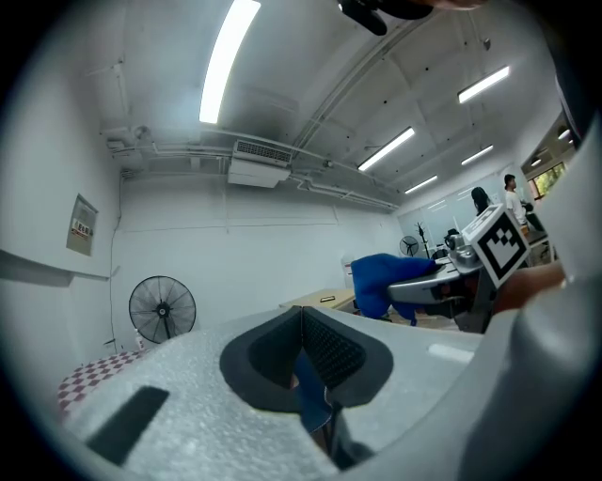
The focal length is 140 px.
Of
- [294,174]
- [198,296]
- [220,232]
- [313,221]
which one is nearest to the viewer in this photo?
[198,296]

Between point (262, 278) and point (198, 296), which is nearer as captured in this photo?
point (198, 296)

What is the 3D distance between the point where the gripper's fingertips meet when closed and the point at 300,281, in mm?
2551

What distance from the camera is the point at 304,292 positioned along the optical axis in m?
2.504

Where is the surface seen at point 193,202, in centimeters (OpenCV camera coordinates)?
(-170.8, -52.8, 187.7)

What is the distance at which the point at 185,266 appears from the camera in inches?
63.69

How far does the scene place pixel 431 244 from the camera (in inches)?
173.35

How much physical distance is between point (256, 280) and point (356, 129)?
3.480 metres

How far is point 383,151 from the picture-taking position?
207.7 centimetres

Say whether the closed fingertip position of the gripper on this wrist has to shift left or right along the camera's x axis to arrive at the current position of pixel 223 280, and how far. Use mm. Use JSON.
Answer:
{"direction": "left", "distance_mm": 1151}

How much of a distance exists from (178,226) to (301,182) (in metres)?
2.207

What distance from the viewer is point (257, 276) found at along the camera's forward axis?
2.149m

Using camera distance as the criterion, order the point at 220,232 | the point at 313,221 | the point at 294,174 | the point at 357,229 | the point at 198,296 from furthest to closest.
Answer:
1. the point at 357,229
2. the point at 313,221
3. the point at 294,174
4. the point at 220,232
5. the point at 198,296

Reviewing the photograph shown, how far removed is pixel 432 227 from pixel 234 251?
6604mm

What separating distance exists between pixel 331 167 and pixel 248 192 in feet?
6.896

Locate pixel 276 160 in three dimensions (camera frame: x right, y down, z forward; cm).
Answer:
(-40.0, -116.9, 200.9)

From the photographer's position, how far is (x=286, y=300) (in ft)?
7.492

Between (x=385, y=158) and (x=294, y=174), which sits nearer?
(x=294, y=174)

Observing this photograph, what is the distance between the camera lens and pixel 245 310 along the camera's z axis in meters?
1.893

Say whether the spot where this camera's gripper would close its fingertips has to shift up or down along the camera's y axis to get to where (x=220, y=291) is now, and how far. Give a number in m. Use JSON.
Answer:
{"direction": "down", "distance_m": 0.745}

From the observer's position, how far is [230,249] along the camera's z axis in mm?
2043

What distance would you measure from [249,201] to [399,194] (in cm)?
626.4

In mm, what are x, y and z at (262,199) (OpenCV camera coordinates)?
(-747, -696, 2602)

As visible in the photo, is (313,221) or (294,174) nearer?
(294,174)

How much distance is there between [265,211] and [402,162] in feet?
15.542

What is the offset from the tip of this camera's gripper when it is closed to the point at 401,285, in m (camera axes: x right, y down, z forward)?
(0.116, 0.008, 0.041)

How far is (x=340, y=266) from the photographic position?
3.193 meters
